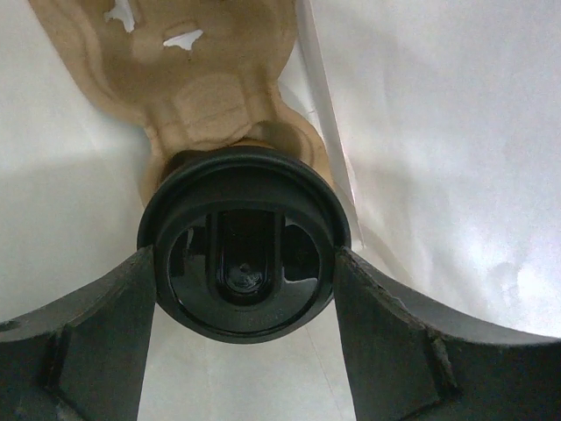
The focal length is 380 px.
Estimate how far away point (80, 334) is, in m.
0.076
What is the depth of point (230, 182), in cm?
13.9
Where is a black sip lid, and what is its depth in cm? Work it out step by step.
Position in the image: (244, 228)
Edges: (210, 337), (272, 150)
Size in the image = √((272 - 210)² + (337 - 150)²) = 197 px
Actual size ≈ 8.1 cm
Depth = focal length × actual size / size in the image = 380 × 8.1 / 197 = 15.6 cm
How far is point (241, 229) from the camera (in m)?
0.148
